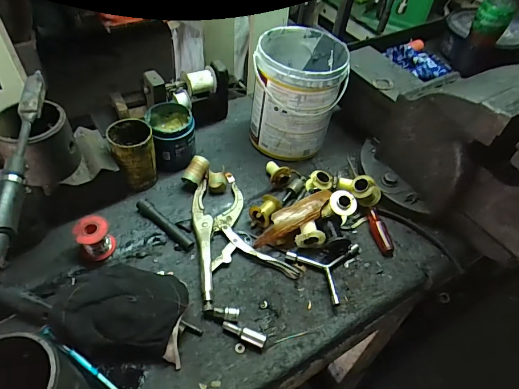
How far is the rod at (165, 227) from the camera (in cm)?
65.6
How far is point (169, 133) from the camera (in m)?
0.69
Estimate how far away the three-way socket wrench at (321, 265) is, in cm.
63.7
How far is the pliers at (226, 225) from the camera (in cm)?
66.3
